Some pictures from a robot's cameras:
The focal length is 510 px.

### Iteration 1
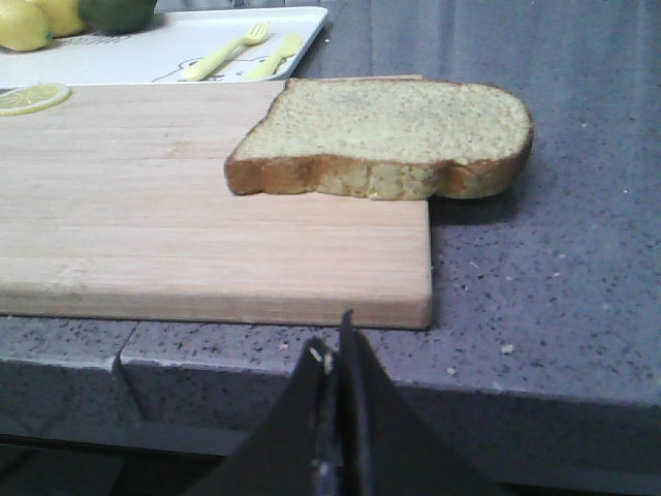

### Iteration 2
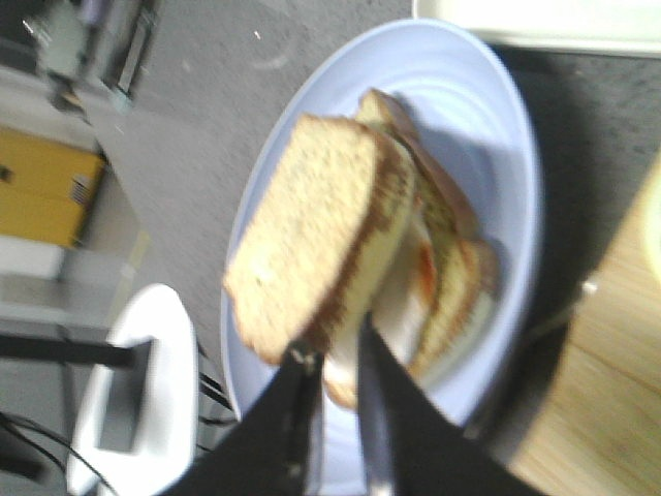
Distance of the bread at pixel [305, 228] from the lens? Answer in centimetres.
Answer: 20.3 cm
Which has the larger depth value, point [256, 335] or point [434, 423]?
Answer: point [256, 335]
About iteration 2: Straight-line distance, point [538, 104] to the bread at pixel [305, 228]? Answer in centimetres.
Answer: 10.3 cm
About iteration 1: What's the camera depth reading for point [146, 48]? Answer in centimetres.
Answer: 55.1 cm
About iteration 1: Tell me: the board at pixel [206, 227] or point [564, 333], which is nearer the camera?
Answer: point [564, 333]
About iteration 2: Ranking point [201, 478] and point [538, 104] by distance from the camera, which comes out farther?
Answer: point [538, 104]
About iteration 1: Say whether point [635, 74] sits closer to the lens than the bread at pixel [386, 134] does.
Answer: no
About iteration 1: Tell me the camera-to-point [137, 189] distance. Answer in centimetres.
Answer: 26.4 cm
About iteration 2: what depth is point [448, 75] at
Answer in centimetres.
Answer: 22.2 cm
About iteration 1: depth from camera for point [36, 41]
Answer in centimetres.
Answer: 56.8 cm
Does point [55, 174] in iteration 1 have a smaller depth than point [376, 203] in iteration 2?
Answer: no
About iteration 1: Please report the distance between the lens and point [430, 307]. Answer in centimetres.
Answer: 18.7 cm
